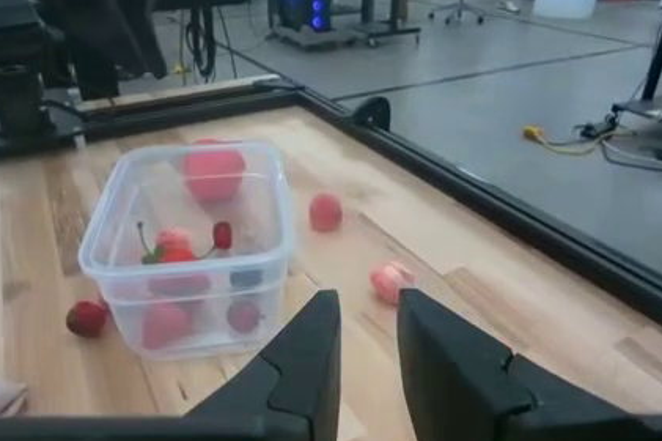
lateral move to align with the tub at column 192, row 273 (centimeters; positive means right): -8
forward reach from the jaw tips to the tub at column 192, row 273 (centimeters): 15
